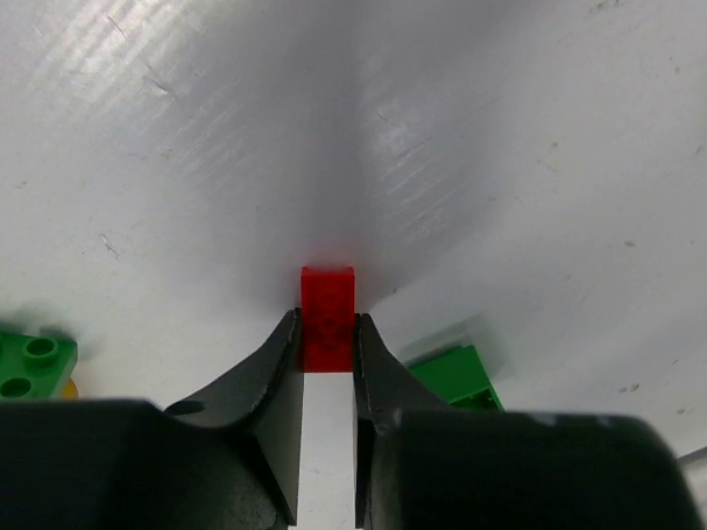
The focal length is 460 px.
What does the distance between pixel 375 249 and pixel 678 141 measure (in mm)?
92

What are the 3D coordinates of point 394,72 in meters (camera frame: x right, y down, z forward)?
(0.010, -0.046, 0.110)

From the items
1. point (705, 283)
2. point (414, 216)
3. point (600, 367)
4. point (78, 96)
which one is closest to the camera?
point (78, 96)

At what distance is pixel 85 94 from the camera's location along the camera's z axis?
10.5 cm

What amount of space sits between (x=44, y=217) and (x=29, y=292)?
1.15 inches

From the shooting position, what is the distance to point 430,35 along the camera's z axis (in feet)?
0.35

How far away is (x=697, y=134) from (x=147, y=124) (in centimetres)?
14.9

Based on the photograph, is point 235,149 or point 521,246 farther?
point 521,246

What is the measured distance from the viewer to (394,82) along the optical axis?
0.11 m

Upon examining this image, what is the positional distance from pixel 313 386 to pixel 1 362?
10.0cm

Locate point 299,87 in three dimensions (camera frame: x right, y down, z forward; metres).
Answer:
(-0.013, -0.043, 0.110)

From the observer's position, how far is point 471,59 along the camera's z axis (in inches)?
4.34

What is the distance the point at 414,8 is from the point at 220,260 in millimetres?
85

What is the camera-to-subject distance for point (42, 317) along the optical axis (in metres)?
0.14

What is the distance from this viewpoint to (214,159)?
11.8 centimetres

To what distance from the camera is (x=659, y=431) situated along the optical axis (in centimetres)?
22.4

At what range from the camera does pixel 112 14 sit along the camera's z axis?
96 millimetres

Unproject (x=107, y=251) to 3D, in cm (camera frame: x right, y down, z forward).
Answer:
(-7.1, -0.4, 13.0)

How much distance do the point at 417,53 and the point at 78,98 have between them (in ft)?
0.26

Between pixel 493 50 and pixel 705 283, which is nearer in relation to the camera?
pixel 493 50

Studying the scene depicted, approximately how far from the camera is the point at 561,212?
140mm

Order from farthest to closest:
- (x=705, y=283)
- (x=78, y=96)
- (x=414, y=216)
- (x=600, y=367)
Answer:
(x=600, y=367) → (x=705, y=283) → (x=414, y=216) → (x=78, y=96)
